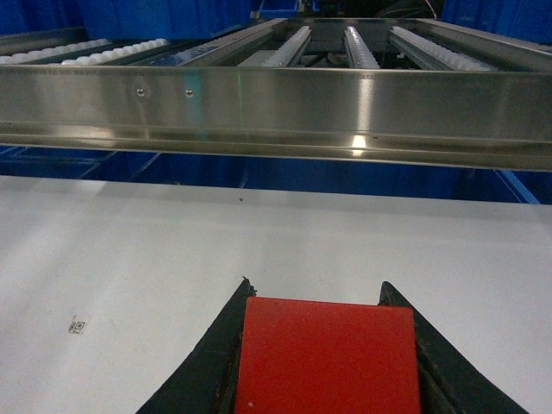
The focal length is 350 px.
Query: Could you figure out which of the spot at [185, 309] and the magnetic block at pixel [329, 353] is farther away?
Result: spot at [185, 309]
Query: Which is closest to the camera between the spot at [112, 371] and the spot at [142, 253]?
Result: spot at [112, 371]
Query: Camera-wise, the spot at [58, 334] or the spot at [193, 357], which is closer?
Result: spot at [193, 357]
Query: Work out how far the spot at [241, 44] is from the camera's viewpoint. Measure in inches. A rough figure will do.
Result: 26
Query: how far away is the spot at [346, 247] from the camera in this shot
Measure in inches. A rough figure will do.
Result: 16
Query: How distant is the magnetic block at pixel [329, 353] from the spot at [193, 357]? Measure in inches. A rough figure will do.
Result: 1
